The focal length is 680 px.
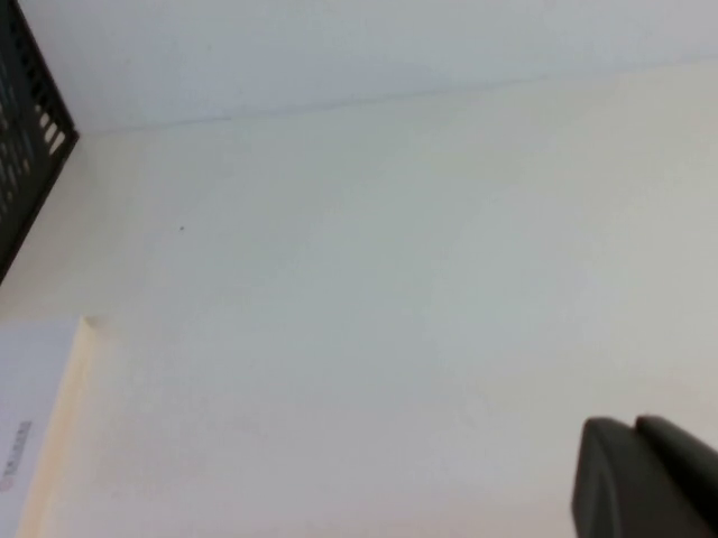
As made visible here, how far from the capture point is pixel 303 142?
555 mm

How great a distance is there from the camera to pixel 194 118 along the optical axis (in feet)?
1.98

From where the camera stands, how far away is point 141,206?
514 millimetres

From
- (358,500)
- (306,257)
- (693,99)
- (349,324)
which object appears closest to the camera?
(358,500)

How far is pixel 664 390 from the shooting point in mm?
333

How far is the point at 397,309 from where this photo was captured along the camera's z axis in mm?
397

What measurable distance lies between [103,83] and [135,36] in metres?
0.05

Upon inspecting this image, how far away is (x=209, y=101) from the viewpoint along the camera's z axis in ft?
1.94

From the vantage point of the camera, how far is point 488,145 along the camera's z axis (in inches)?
20.45

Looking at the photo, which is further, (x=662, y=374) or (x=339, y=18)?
(x=339, y=18)

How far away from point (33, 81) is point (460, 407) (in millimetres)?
432

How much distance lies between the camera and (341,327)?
1.286 feet

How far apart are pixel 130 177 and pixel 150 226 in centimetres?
7.7

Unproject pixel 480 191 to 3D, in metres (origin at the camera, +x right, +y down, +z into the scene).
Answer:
(0.087, -0.065, 0.476)

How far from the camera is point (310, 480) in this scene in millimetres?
319

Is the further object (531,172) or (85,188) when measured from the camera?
(85,188)

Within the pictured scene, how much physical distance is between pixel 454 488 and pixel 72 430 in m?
0.20

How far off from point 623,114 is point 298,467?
379mm

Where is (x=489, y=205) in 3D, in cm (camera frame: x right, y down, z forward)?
(9.0, -5.3, 46.3)

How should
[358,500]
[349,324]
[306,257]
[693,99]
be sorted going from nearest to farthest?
[358,500], [349,324], [306,257], [693,99]

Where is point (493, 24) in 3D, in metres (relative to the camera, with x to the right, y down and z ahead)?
(0.110, -0.210, 0.554)

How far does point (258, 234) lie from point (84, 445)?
0.593 feet
